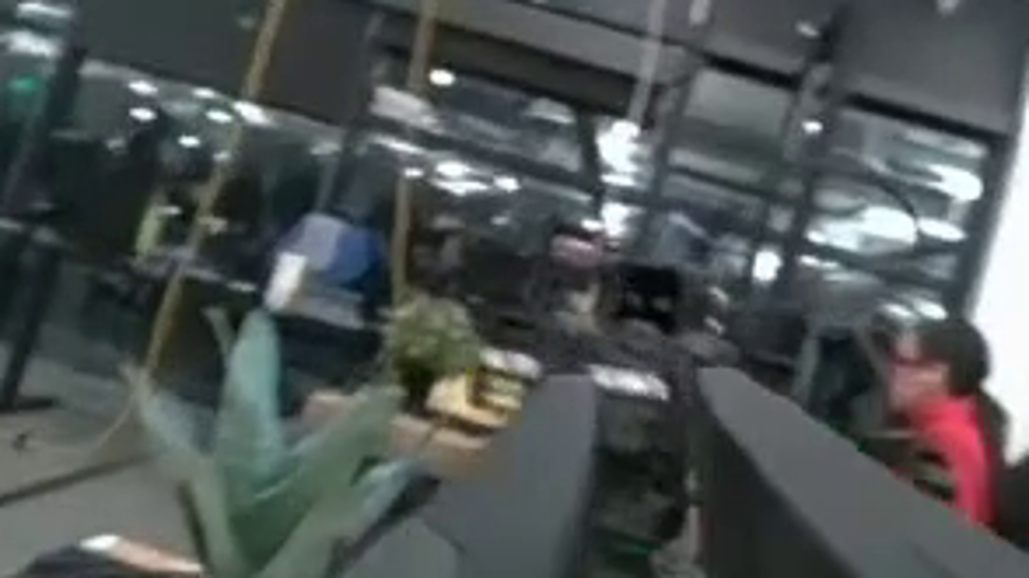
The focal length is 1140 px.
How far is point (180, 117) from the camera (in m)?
4.80
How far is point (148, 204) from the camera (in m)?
4.76
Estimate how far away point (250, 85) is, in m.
4.82
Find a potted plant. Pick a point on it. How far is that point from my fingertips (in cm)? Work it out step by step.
Where the fingertips would meet: at (637, 423), depth ≈ 11.0 cm
Potted plant: at (285, 488), depth ≈ 59.0 cm
Ahead = object depth - fingertip depth = 59.0 - 11.0 = 48.0 cm
Right of the fingertips ≈ -13.9 cm
Down from the fingertips ≈ 11.8 cm
Straight-line distance = √(ahead² + right² + down²) = √(48.0² + (-13.9)² + 11.8²) = 51.3 cm
